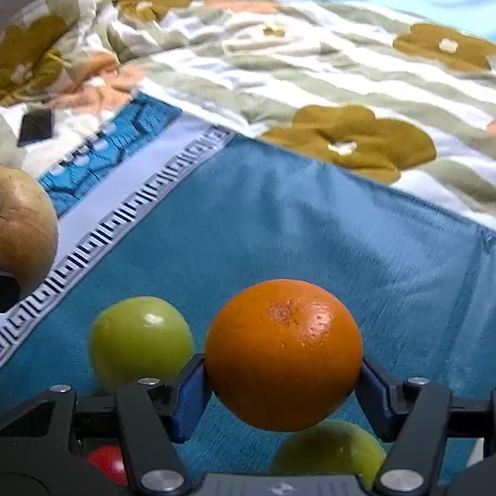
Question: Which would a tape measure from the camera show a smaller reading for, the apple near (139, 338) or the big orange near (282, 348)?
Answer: the big orange

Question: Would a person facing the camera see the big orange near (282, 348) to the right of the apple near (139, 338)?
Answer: no

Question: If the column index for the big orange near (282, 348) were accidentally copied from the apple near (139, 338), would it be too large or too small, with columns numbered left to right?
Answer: too small

